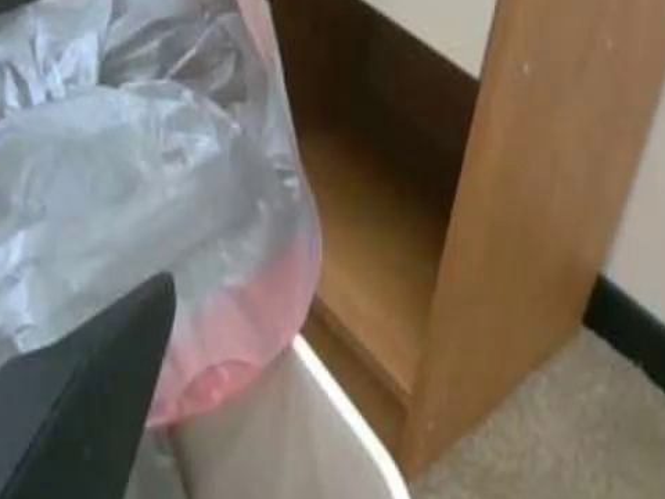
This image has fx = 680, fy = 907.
The camera sees point (x=657, y=405) at a depth of 71 cm.
In camera coordinates, point (x=437, y=252) has a depth of 70 cm.
Point (x=391, y=186) has a depth from the camera of 77 cm.
Of the two, point (x=251, y=470) and point (x=424, y=261), the one nearest the camera is point (x=251, y=470).
The distance between the camera and point (x=428, y=197) comes out to 77 cm.
